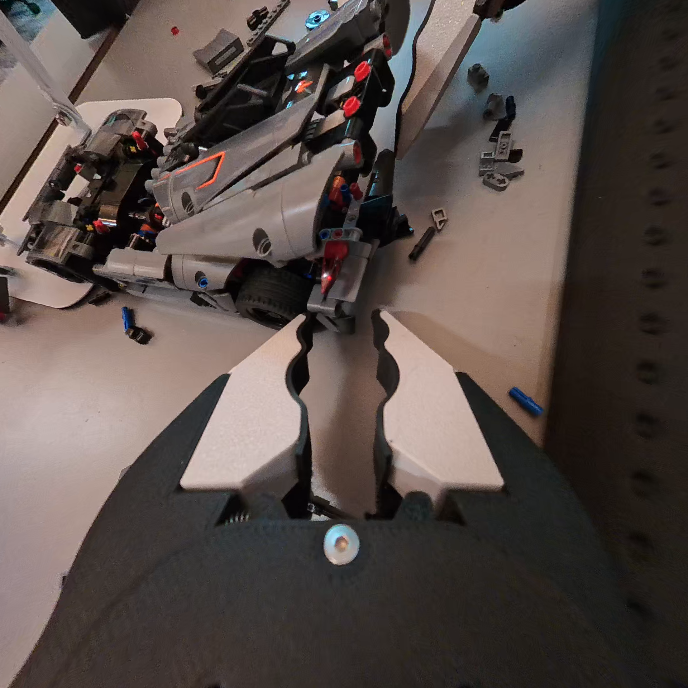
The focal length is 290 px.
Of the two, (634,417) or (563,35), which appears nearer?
(634,417)

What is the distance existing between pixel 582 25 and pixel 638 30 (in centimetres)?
5.3

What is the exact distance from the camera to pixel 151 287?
0.664 feet

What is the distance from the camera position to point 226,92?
12.5cm

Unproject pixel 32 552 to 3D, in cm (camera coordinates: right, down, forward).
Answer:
(-19.4, 13.0, 18.0)

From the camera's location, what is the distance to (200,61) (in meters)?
0.29

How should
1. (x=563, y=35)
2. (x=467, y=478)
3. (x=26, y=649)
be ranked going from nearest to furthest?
(x=467, y=478)
(x=26, y=649)
(x=563, y=35)

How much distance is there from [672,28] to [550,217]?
11.9 cm

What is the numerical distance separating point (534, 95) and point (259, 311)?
23.2 centimetres

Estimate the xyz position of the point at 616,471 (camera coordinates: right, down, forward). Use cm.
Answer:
(10.6, 4.9, 11.2)

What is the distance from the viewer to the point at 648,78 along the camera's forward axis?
0.16 meters

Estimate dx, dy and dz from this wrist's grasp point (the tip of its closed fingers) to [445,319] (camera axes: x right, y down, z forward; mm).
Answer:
(58, 1, 13)

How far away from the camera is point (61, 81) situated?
0.35 meters

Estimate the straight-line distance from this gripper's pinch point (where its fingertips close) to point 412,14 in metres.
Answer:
0.28

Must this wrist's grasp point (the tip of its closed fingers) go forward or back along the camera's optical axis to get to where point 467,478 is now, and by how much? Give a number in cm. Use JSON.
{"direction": "back", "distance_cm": 8.8}

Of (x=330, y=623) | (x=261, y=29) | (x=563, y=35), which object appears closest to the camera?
(x=330, y=623)

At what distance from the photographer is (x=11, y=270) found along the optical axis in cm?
25.9

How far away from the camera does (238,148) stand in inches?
4.77

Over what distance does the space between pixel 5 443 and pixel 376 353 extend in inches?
10.91

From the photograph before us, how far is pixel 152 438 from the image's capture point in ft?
0.60

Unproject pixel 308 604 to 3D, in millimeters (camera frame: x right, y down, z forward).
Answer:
(-5, 39, 43)

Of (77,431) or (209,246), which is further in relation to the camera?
(77,431)

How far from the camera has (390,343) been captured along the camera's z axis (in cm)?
10.8

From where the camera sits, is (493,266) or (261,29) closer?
(493,266)

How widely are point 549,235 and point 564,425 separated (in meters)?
0.11

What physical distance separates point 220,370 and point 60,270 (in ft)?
0.43

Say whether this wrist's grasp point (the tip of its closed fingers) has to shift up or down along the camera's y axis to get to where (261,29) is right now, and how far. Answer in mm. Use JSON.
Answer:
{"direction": "up", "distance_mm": 292}
